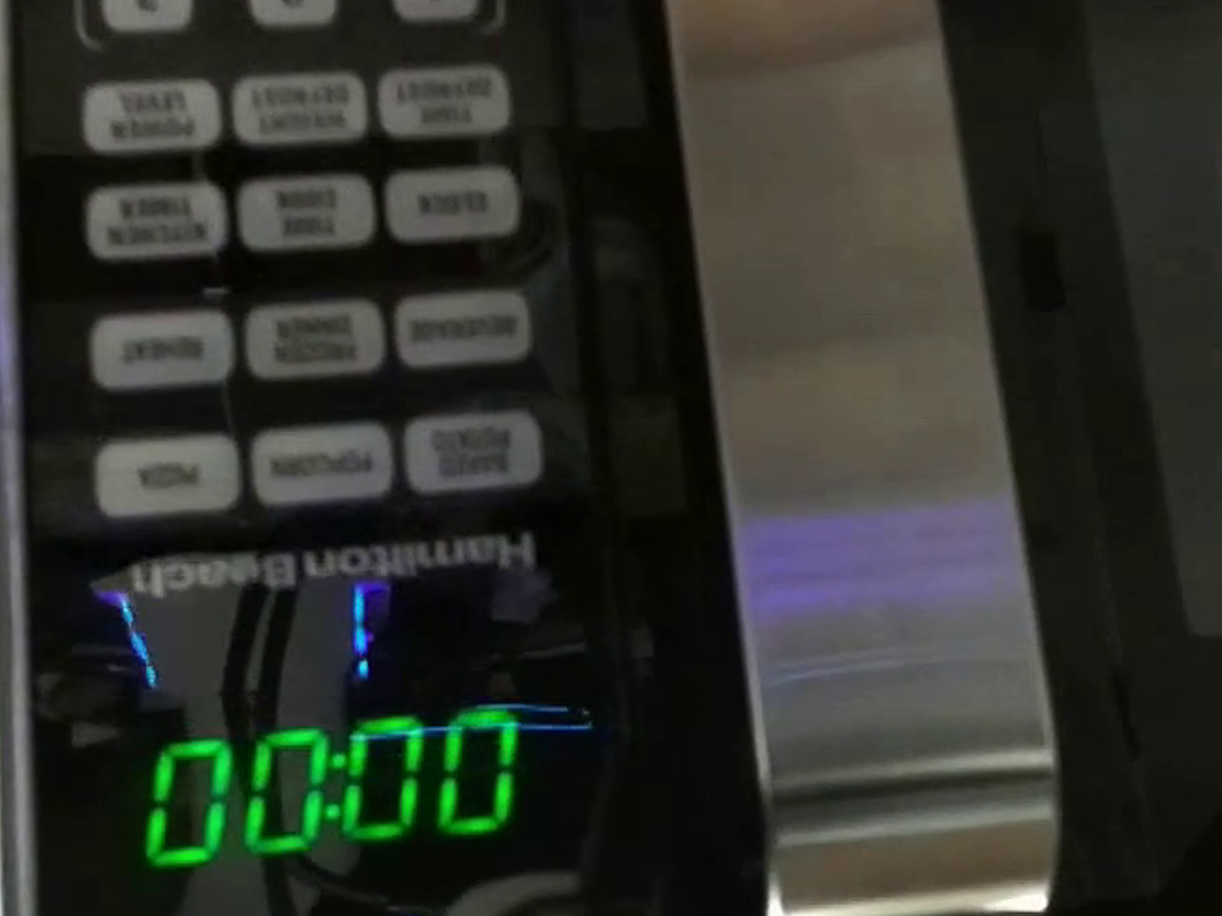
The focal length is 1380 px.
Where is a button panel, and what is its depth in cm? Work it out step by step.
Position in the image: (312, 335)
Opposite edges: (21, 260), (584, 260)
Apparent span = 584 − 21 = 563 px
Physical span ≈ 7.1 cm
Depth = focal length × physical span ÷ apparent span = 1380 × 7.1 ÷ 563 = 17.4 cm
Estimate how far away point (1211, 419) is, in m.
0.19
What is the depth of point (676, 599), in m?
0.18
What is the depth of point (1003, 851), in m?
0.15
